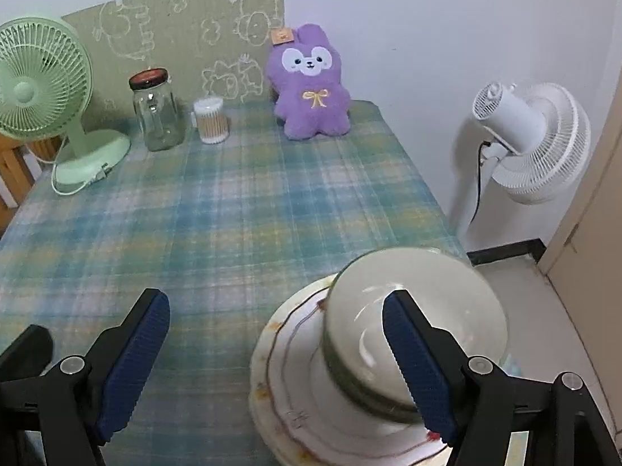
Please compare the table @ (221, 212) and the jar @ (158, 111) and say which is nearer to the camera.
=> the table
Set the gripper width for the purple plush @ (312, 83): how wide is it? In m, please. Round it.
=> 0.12 metres
Which of the two, the purple plush @ (312, 83) or the green fan @ (32, 88), is further from the camera?
=> the purple plush
